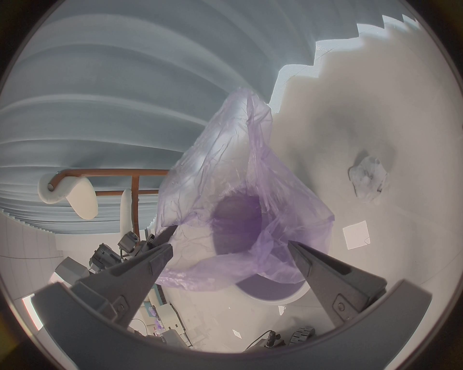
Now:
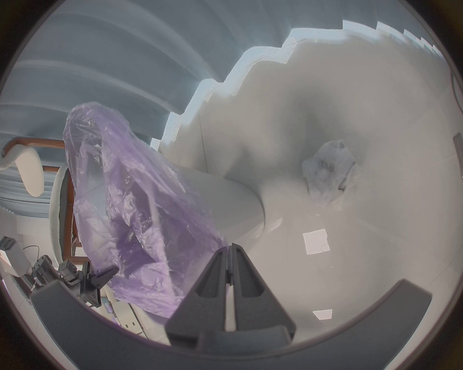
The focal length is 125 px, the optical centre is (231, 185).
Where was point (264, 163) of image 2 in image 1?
[319, 173]
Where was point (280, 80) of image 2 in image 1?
[320, 98]
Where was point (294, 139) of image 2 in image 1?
[340, 151]
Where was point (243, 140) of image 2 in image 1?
[298, 155]
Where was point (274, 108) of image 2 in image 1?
[319, 125]
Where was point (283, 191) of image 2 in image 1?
[336, 194]
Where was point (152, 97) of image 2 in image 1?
[206, 122]
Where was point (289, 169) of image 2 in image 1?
[339, 177]
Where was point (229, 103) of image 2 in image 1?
[277, 121]
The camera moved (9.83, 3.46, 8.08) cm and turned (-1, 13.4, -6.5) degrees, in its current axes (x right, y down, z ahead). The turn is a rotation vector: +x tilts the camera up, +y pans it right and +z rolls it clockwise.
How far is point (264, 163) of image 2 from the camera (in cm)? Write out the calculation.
Match in image 1: (319, 173)
Lens distortion: too large to triangulate
Depth ≈ 28.1 cm
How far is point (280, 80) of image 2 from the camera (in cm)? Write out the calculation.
Match in image 1: (320, 98)
Lens distortion: too large to triangulate
Depth ≈ 25.4 cm
